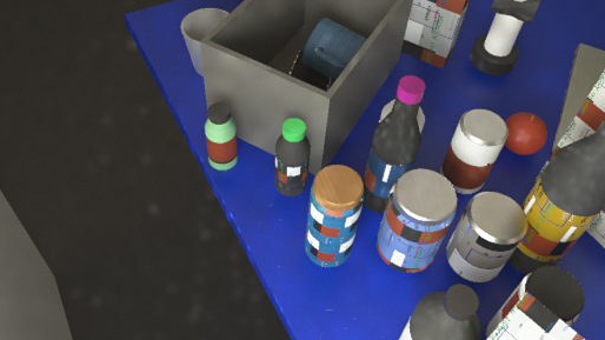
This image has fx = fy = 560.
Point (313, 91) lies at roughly 70.8 centimetres from the camera.
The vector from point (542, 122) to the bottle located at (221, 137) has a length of 48.3 centimetres.
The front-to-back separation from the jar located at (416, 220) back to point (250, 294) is 91.6 centimetres.
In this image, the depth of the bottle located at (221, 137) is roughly 77.6 centimetres.
